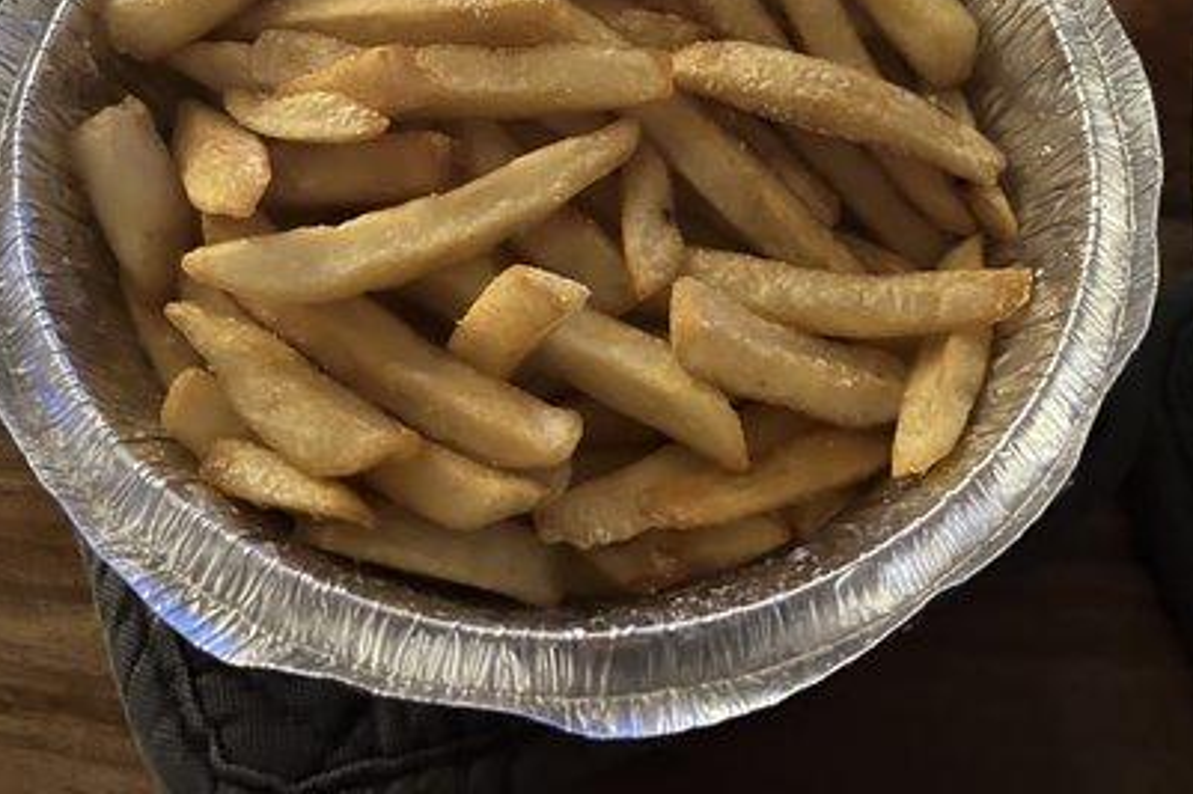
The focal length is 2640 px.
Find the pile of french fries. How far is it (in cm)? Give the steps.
Pixel: (554, 191)
Edge pixels: (90, 200), (1001, 173)
Size in the image = √((1001 − 90)² + (200 − 173)²) = 911 px
Physical size ≈ 14.4 cm
Distance = focal length × physical size / size in the image = 2640 × 14.4 / 911 = 41.7 cm
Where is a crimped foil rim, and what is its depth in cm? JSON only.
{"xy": [813, 602], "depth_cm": 39.9}
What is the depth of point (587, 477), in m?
0.415
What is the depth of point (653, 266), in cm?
41.1
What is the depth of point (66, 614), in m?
0.442
